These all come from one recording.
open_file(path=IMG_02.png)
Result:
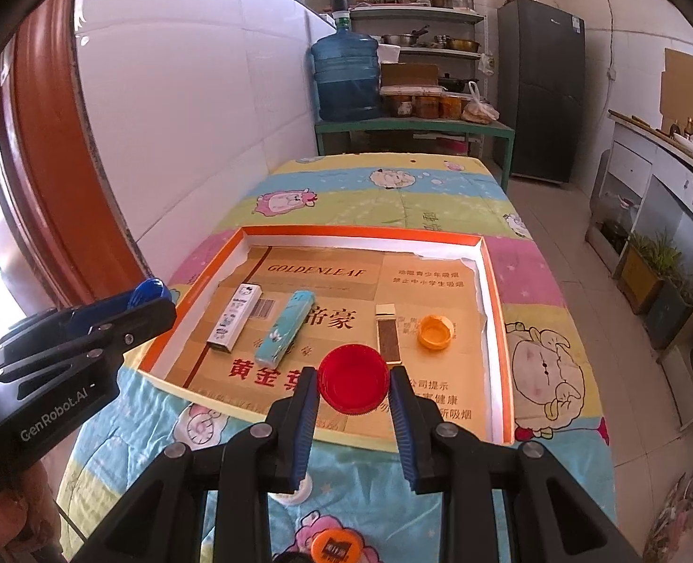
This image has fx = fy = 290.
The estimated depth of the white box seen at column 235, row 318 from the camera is 262 mm.
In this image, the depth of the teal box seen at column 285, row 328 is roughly 245 mm.
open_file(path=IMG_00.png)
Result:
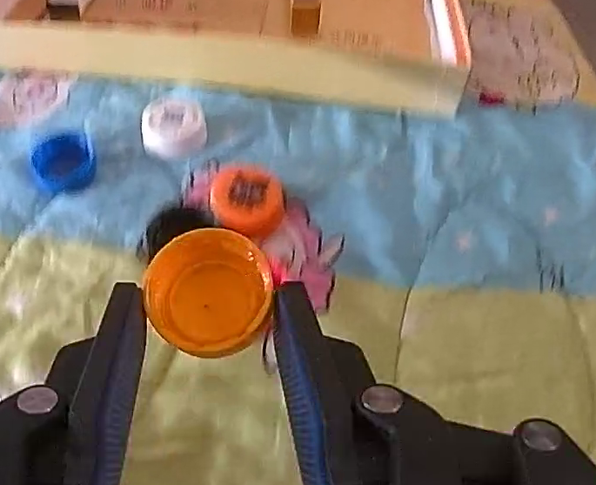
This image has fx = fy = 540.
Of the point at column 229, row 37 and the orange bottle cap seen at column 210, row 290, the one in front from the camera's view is the orange bottle cap seen at column 210, row 290.
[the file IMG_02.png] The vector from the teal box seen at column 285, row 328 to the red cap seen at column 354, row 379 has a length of 142 mm.
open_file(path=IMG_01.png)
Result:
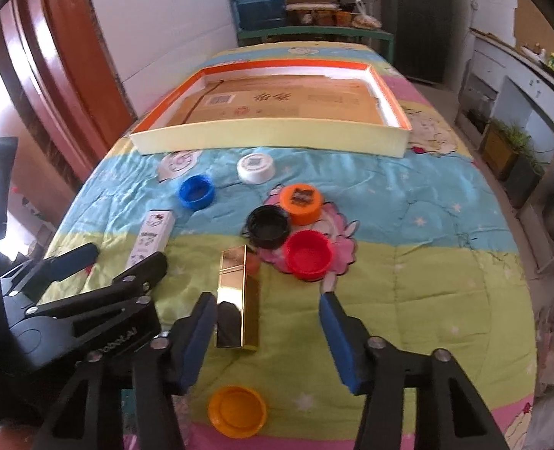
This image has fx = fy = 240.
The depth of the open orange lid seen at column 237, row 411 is 94 mm.
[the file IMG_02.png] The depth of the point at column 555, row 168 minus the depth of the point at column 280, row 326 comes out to 1447 mm.
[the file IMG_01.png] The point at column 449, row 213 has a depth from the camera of 159 mm.
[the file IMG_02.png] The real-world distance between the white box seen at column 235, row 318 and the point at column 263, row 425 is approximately 201 mm.
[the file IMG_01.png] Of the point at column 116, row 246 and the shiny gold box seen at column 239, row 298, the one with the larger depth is the point at column 116, row 246.
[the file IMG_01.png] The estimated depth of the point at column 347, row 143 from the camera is 203 mm.
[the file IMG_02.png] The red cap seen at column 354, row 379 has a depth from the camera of 115 mm.
